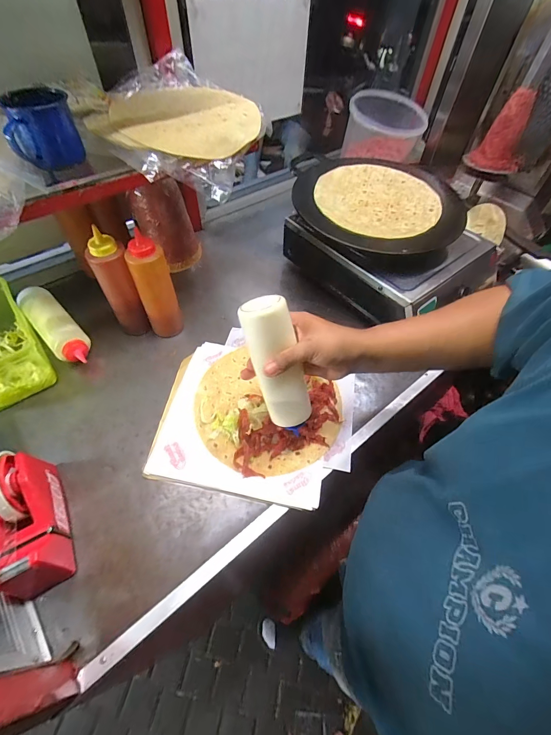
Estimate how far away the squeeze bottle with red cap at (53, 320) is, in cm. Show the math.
Endpoints: (23, 289), (85, 363)
Actual size ~ 18.0 cm
Size in the image = sqrt((85 - 23)**2 + (363 - 289)**2) = 97 px
Focal length ~ 330 px
Depth = focal length * actual size / size in the image = 330 * 18.0 / 97 = 61.2 cm
